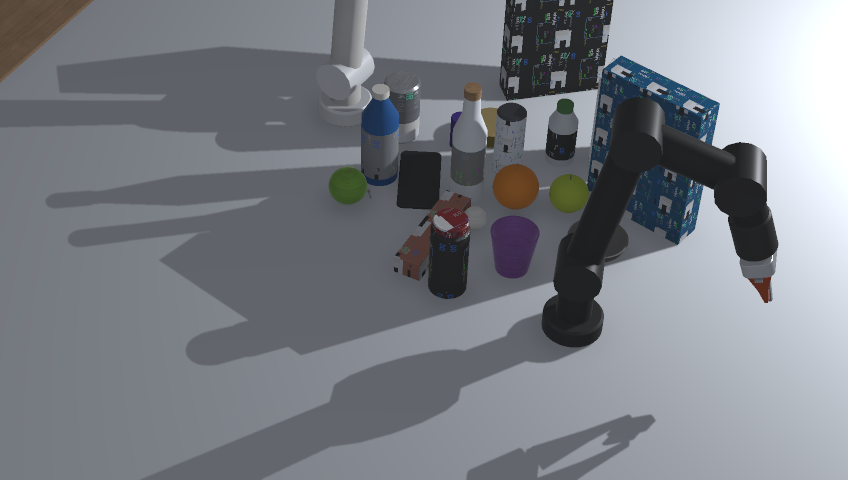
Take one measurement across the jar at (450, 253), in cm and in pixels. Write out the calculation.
Real span ≈ 6.4 cm
Endpoints: (429, 252), (468, 254)
Span in pixels = √((468 - 429)² + (254 - 252)²) = 39 px
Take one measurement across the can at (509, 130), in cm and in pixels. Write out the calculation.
Real span ≈ 11.4 cm
Endpoints: (507, 165), (512, 103)
Span in pixels = √((512 - 507)² + (165 - 103)²) = 62 px
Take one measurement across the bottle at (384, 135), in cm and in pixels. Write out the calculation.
Real span ≈ 6.4 cm
Endpoints: (361, 135), (398, 135)
Span in pixels = 398 - 361 = 37 px
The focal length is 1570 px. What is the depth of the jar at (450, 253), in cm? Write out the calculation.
Distance = focal length · real span / span in pixels = 1570 · 6.4 / 39 = 257.6 cm
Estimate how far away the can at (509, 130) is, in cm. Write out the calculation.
Distance = focal length · real span / span in pixels = 1570 · 11.4 / 62 = 288.7 cm
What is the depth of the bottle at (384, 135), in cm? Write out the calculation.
Distance = focal length · real span / span in pixels = 1570 · 6.4 / 37 = 271.6 cm
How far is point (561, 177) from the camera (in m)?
2.732
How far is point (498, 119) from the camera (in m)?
2.747
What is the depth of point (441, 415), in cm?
239.7
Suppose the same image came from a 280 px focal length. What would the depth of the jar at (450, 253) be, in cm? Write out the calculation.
Distance = focal length · real span / span in pixels = 280 · 6.4 / 39 = 45.9 cm
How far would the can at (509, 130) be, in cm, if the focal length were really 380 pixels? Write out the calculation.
Distance = focal length · real span / span in pixels = 380 · 11.4 / 62 = 69.9 cm
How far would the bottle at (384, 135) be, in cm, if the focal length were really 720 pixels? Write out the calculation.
Distance = focal length · real span / span in pixels = 720 · 6.4 / 37 = 124.5 cm
